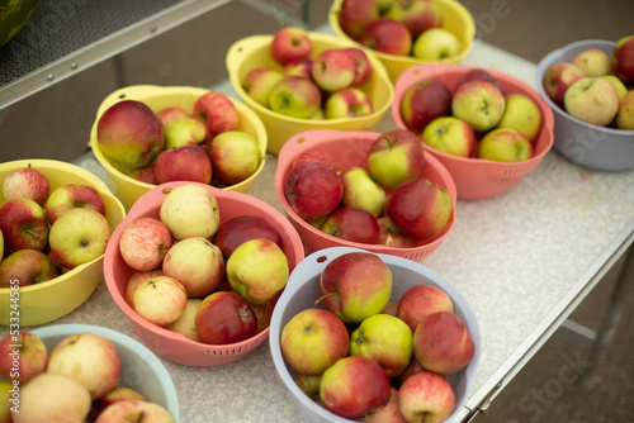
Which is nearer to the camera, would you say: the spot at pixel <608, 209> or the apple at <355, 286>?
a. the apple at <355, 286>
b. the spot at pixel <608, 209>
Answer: a. the apple at <355, 286>
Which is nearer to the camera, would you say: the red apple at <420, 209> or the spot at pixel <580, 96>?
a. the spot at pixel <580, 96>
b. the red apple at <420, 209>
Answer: b. the red apple at <420, 209>
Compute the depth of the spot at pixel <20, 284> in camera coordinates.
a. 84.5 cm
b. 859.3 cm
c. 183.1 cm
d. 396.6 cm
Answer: a. 84.5 cm
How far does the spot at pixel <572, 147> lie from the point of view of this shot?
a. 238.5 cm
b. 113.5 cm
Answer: b. 113.5 cm
